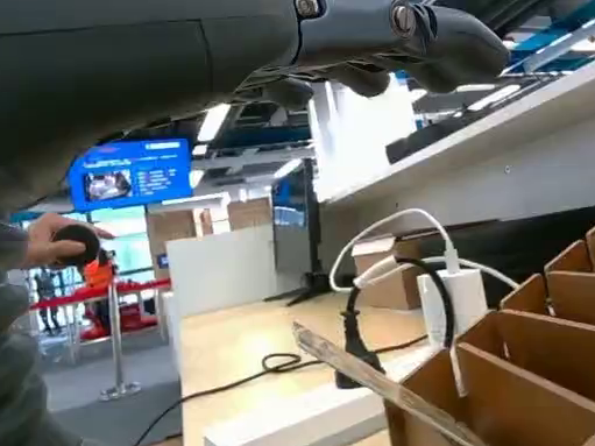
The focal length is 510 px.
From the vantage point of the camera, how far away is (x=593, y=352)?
0.478 ft

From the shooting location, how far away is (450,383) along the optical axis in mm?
202

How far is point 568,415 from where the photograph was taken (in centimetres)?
12.4

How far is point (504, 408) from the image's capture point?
0.531ft

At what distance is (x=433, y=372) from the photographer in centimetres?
20.1
